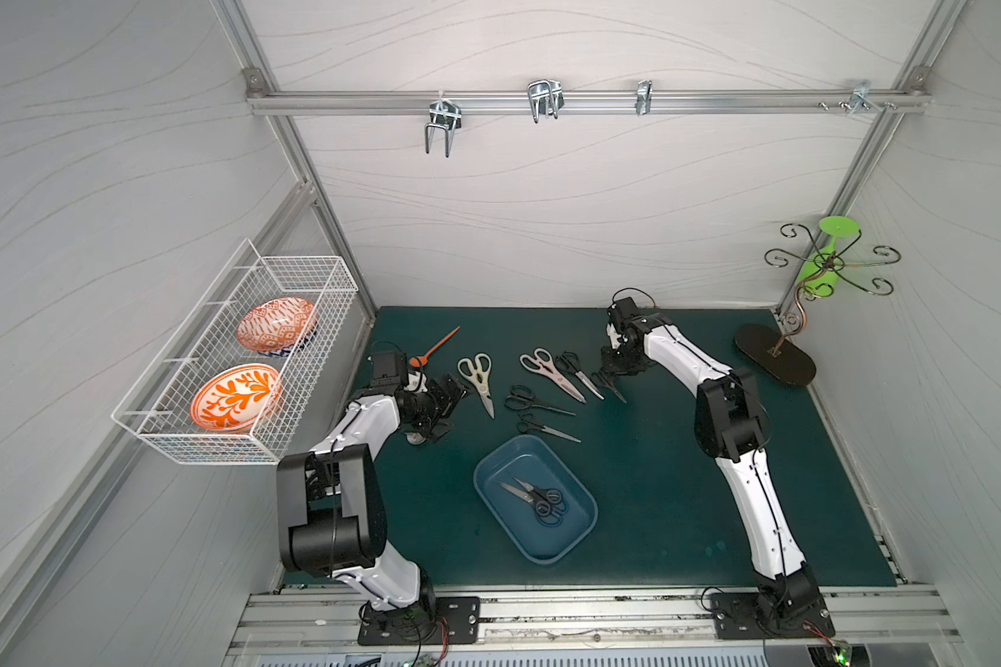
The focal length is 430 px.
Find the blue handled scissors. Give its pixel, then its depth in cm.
(557, 514), 86.1 cm
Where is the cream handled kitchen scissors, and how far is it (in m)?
(478, 369), 1.094 m
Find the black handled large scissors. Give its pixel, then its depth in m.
(541, 500), 0.873 m
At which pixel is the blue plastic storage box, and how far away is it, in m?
(527, 458), 0.942 m
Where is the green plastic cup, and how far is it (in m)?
(819, 274), 0.898 m
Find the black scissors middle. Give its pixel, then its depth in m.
(521, 398), 1.046 m
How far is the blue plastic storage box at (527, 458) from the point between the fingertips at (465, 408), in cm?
17.3
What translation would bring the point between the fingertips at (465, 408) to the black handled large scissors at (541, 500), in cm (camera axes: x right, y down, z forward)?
16.6, 17.8, -5.5
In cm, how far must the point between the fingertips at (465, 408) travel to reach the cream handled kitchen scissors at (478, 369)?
18.2
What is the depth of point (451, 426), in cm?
92.2
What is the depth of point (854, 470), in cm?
98.7
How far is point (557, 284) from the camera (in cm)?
120.0
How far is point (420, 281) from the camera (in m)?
1.178
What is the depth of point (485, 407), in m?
1.032
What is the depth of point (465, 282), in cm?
120.2
